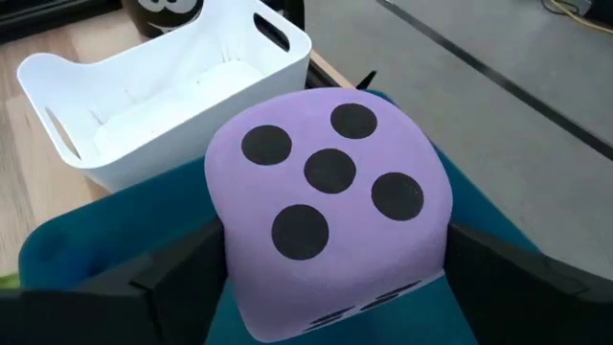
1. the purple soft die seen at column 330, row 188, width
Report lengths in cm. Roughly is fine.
7 centimetres
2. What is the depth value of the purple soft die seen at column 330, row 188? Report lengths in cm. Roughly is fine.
9 centimetres
